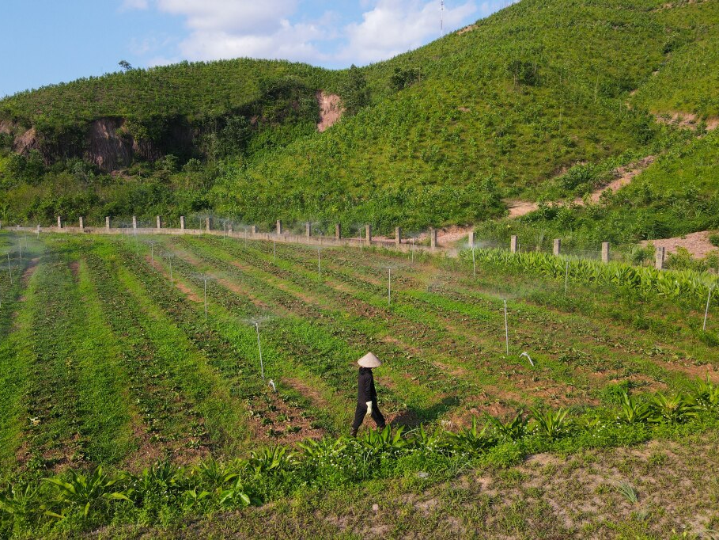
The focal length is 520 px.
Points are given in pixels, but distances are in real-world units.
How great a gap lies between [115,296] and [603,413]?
15.7 metres

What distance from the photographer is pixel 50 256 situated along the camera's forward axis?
25.1 meters

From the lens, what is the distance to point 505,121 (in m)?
42.5

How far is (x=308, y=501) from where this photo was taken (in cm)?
678

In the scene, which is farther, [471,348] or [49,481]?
[471,348]

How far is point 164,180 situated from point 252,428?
45.8 meters

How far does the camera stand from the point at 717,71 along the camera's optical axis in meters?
42.9

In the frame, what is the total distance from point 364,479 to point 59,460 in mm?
4832

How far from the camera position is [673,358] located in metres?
11.9

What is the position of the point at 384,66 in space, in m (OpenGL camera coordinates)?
(3.77, 30.44, -78.22)

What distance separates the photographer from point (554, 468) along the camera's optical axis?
7.43 m

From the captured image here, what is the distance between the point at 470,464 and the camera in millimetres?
7449

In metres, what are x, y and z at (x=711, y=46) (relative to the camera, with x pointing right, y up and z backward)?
(31.82, 20.23, -48.14)

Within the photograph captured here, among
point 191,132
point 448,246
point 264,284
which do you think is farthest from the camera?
point 191,132

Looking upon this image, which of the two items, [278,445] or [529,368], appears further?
[529,368]

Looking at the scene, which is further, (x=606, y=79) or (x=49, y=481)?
(x=606, y=79)

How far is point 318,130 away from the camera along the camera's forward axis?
6131 cm

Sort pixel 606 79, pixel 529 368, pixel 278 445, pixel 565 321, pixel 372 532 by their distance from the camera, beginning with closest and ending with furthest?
pixel 372 532
pixel 278 445
pixel 529 368
pixel 565 321
pixel 606 79

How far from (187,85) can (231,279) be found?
54326 millimetres

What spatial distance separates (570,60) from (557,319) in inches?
1799

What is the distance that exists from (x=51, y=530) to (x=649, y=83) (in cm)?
5423

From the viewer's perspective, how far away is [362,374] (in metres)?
9.01

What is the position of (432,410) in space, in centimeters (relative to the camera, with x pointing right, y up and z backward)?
(135, -261, -971)
